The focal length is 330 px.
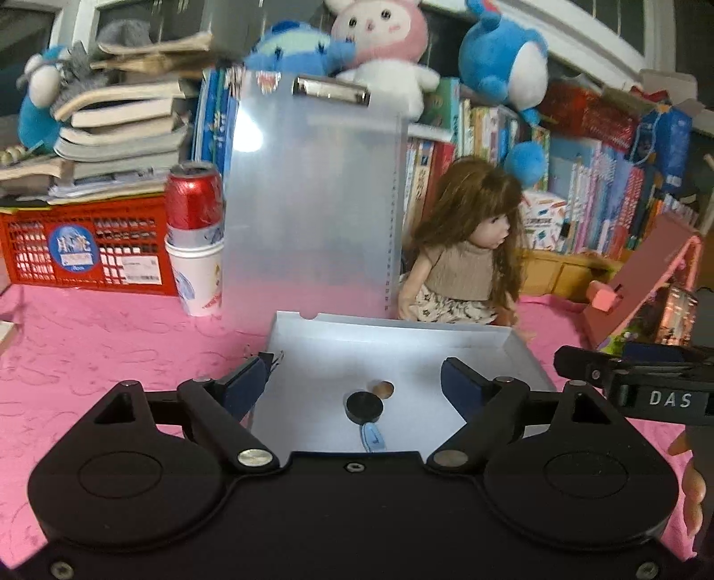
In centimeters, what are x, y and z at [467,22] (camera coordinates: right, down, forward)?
(21.8, -49.9, 47.3)

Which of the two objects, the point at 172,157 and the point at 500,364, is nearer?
the point at 172,157

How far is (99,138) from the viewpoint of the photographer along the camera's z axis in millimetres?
296

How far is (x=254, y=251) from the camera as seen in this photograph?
0.38 metres

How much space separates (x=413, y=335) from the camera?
38.3 centimetres

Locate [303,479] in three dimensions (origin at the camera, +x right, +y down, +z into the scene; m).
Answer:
(-0.010, 0.037, 0.054)

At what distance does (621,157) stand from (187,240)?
0.79m

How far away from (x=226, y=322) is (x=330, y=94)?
1.001 ft

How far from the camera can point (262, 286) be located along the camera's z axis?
386mm

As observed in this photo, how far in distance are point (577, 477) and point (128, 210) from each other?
0.47 metres

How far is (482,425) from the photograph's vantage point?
0.230 ft

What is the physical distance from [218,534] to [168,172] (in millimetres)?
353

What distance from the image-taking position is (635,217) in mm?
544

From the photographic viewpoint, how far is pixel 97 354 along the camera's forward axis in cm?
28.8

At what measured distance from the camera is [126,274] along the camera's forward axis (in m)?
0.39

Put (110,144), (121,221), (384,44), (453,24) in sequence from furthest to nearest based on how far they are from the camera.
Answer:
(453,24) > (384,44) > (121,221) > (110,144)

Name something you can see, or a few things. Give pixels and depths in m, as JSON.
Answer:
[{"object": "white tray", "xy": [401, 332], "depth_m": 0.381}, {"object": "black disc", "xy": [364, 407], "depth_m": 0.289}, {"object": "blue clip", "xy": [371, 439], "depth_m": 0.259}, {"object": "red can", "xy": [194, 203], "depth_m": 0.311}, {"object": "white paper cup", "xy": [196, 281], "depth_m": 0.359}, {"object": "long-haired doll", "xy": [464, 263], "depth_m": 0.421}]

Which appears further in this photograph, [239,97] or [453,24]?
[453,24]
